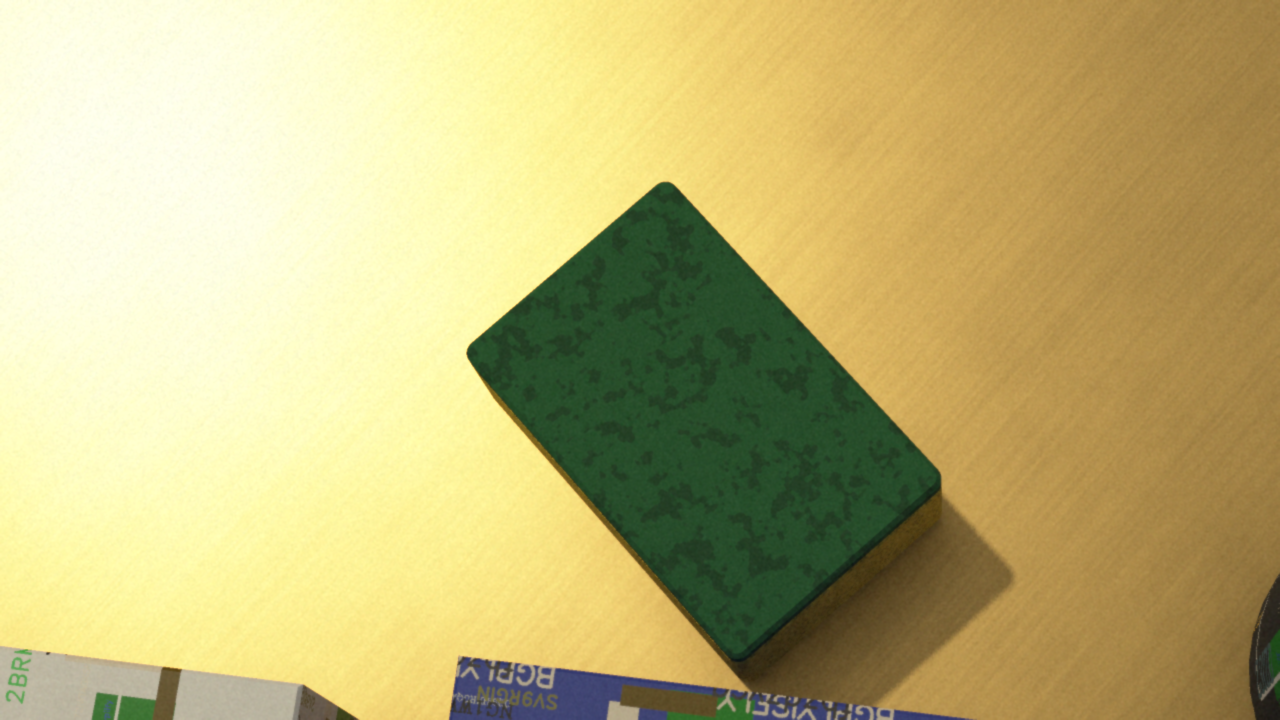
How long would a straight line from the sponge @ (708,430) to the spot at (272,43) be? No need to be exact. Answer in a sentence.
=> That's roughly 15 cm.
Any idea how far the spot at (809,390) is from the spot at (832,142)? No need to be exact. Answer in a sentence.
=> My estimate is 8 cm.
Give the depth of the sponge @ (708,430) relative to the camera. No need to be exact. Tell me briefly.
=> 58 cm from the camera.
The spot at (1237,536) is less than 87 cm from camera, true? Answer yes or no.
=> Yes.
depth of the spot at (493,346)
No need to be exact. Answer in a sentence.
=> It's roughly 59 cm from the lens.
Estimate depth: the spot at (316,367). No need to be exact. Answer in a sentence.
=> It's 63 cm away.
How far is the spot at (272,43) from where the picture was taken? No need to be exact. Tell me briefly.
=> Somewhere near 66 cm.
